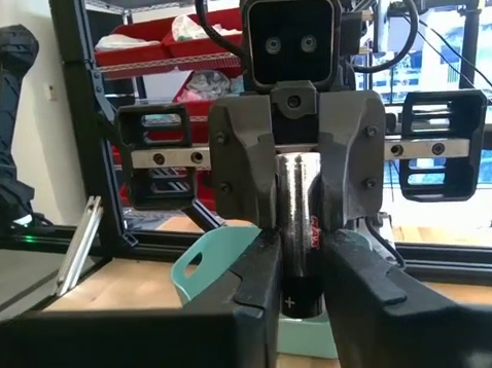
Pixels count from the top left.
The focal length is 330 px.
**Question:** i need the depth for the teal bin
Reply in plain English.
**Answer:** From the viewpoint of this photo, the teal bin is 304 millimetres away.

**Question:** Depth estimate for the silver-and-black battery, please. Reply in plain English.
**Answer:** As far as I can tell, the silver-and-black battery is 103 millimetres from the camera.

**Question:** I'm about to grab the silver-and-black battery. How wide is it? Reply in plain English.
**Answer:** The breadth of the silver-and-black battery is about 11 millimetres.

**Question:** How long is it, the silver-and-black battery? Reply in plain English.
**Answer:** In real life, the silver-and-black battery is about 50 millimetres long.

